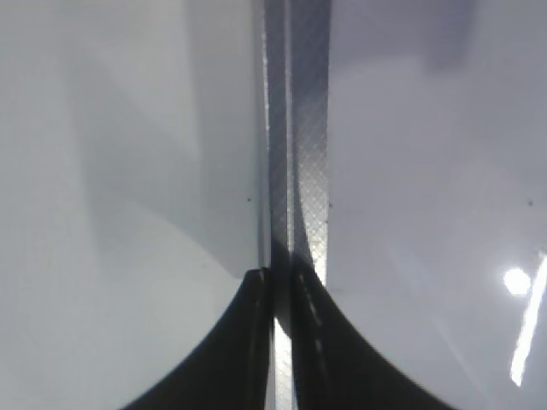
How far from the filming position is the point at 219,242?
109 mm

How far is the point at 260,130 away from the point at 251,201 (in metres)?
0.02

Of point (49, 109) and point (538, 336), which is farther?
point (538, 336)

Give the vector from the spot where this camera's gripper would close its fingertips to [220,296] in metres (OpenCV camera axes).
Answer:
(-0.018, -0.006, -0.003)

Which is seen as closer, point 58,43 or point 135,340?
point 58,43

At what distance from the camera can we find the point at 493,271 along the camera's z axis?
0.393 feet

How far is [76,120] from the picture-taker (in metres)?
0.09

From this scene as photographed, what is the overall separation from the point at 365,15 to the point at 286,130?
0.098ft

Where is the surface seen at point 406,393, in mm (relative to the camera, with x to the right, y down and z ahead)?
(20, 31, 65)

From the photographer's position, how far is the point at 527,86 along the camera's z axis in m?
0.10

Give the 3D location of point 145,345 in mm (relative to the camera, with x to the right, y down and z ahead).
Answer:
(-36, 43, 119)

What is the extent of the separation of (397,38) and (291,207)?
0.149 ft

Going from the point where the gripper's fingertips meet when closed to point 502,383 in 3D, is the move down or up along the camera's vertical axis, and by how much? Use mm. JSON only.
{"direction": "down", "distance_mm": 28}

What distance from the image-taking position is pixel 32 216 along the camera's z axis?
0.10m

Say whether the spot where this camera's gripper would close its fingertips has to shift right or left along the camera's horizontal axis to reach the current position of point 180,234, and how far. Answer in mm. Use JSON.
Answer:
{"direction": "left", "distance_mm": 27}

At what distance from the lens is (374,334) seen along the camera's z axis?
126 mm

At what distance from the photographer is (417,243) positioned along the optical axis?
0.370 feet

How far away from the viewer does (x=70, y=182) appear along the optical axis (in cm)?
10.0

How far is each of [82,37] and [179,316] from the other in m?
0.07

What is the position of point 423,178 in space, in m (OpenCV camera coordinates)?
(0.037, -0.003, 0.105)

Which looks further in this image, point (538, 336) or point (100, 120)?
point (538, 336)

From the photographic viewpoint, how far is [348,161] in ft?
0.33

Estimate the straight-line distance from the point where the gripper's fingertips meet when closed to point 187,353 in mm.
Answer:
31

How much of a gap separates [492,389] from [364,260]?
0.07 meters
